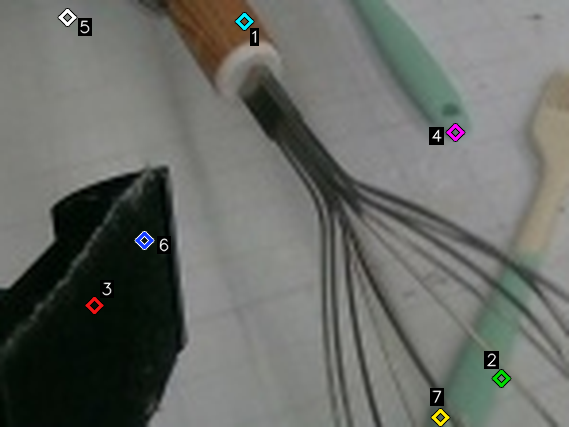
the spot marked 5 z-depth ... 14.7 inches.
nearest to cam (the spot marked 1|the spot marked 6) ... The spot marked 6.
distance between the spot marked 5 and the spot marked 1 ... 6.8 inches.
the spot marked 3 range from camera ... 3.2 inches.
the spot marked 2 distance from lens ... 9.8 inches.
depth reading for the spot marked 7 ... 9.5 inches.
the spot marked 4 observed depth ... 12.3 inches.
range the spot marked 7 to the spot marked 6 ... 6.6 inches.
